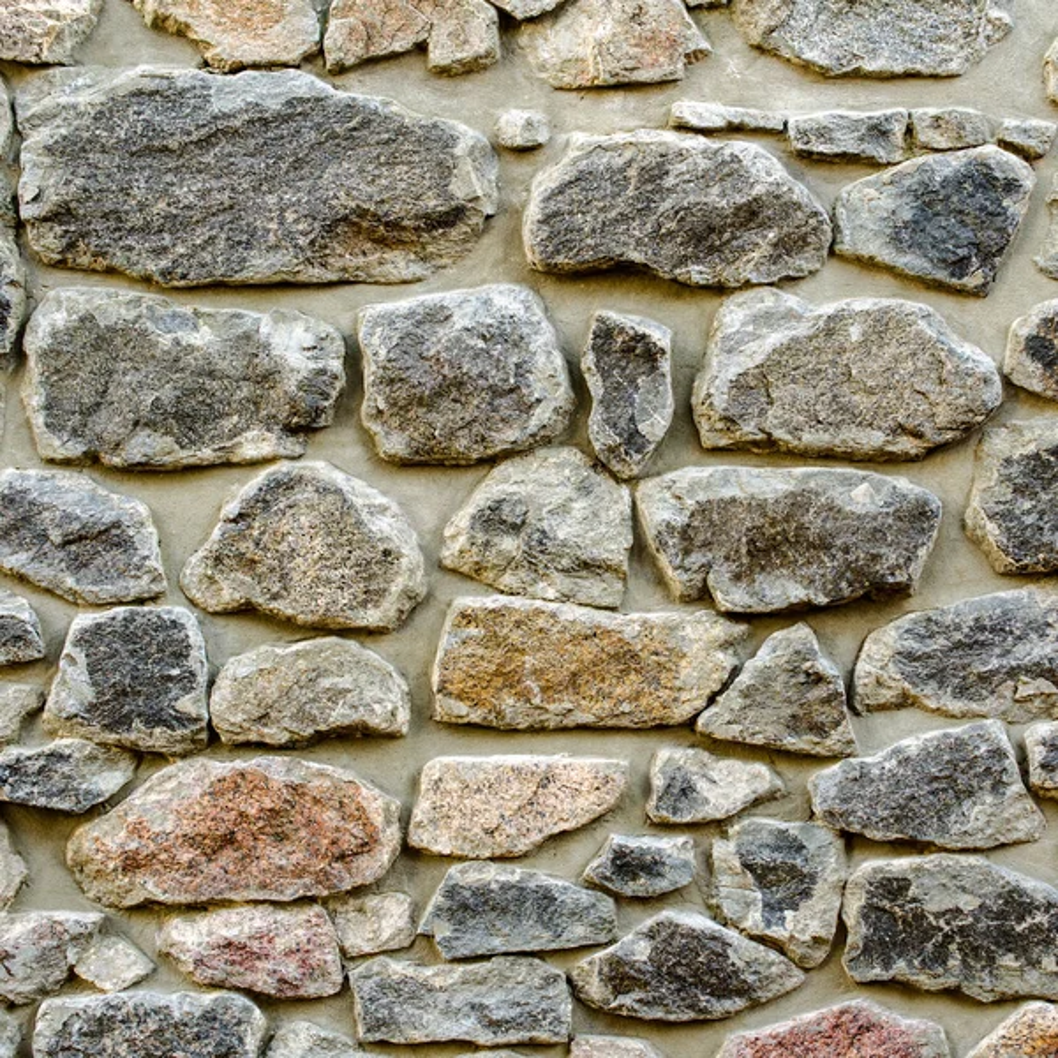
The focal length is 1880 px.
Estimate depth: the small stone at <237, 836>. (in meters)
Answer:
2.006 m
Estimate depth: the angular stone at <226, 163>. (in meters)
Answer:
2.058 m
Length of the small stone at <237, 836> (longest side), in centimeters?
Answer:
35.4 cm
